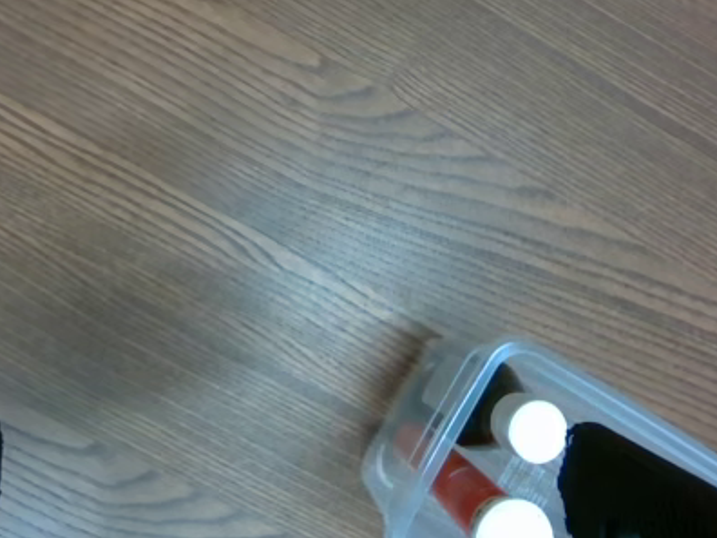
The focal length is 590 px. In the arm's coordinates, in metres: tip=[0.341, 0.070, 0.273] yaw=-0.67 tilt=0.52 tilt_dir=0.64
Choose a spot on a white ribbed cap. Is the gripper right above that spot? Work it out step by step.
White ribbed cap: pixel (516, 520)
Spot straight below the gripper: (211, 308)
Error right in the image ~ 0.127 m
Error up in the image ~ -0.079 m
Image right, in the arm's axes = (cos(yaw), sin(yaw)) = (cos(-0.67), sin(-0.67)) = (0.784, -0.621)
Image up, in the arm's axes = (-sin(yaw), cos(yaw)) = (0.621, 0.784)
Move = error right * image right + error up * image up = 0.127 * (0.784, -0.621) + (-0.079) * (0.621, 0.784) = (0.051, -0.141) m
Goal = tip + move = (0.341, 0.070) + (0.051, -0.141) = (0.392, -0.071) m
Length of the move = sqrt(0.051**2 + (-0.141)**2) = 0.150 m
Lined up (within 0.02 m)? 0.150 >= 0.02, so no
